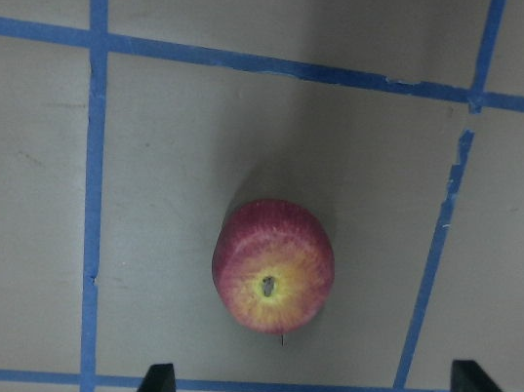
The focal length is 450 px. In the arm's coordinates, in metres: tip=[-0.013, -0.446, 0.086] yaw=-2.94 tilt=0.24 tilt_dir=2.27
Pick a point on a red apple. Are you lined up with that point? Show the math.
Red apple: at (273, 254)
Going straight down, the gripper lands at: (277, 259)
Gap right in the image ≈ -0.002 m
Gap up in the image ≈ 0.002 m
Image right, in the arm's axes = (cos(yaw), sin(yaw)) = (cos(-2.94), sin(-2.94)) = (-0.980, -0.200)
Image up, in the arm's axes = (-sin(yaw), cos(yaw)) = (0.200, -0.980)
Move = gap right × image right + gap up × image up = -0.002 × (-0.980, -0.200) + 0.002 × (0.200, -0.980) = (0.002, -0.002) m
Goal = tip + move = (-0.013, -0.446) + (0.002, -0.002) = (-0.011, -0.448) m
Distance to move = √(0.002² + (-0.002)²) = 0.003 m
Lined up (within 0.02 m)? 0.003 < 0.02, so yes
